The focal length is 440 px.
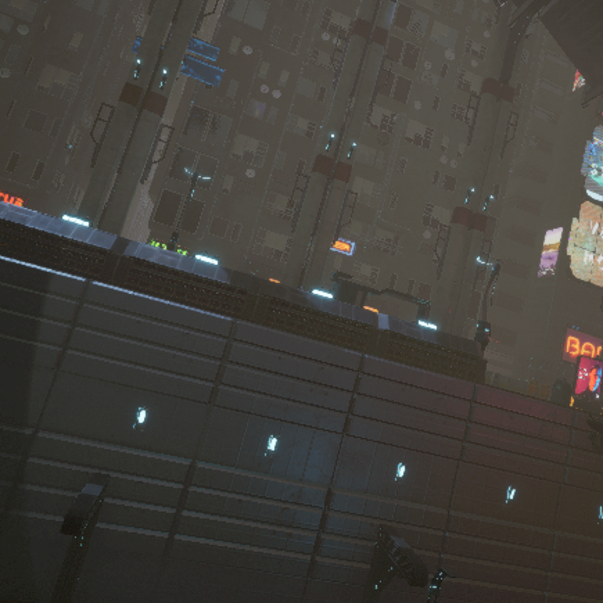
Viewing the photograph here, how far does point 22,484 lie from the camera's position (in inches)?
697

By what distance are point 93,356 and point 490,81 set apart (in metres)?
27.6

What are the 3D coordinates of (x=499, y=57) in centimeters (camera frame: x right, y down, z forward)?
(1305, -1607, 2737)

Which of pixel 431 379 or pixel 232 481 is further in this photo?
pixel 431 379

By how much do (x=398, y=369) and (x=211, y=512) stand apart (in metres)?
9.94

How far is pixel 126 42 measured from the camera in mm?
32223

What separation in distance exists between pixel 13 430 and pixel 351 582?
1506 cm

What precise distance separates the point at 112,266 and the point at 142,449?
7563mm

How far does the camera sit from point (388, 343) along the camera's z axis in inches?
845

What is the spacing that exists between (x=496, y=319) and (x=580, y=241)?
363 inches

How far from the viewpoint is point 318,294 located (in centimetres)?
2124

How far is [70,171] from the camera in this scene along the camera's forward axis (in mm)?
31200

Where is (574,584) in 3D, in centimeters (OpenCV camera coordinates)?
(1362, 1397, 2220)

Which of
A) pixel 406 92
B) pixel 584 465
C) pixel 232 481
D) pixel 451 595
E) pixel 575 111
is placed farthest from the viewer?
pixel 575 111

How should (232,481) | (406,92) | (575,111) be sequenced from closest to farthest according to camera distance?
(232,481) → (406,92) → (575,111)

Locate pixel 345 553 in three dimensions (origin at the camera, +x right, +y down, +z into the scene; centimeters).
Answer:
(200, 1087, 1995)

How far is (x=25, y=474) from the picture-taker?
57.9 ft

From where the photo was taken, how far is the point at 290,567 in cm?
1948

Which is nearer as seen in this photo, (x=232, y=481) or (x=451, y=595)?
(x=232, y=481)

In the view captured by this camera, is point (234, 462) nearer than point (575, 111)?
Yes

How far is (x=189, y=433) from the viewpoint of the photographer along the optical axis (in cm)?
1901

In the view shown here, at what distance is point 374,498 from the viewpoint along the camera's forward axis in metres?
20.4

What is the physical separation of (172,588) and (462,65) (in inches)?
1540
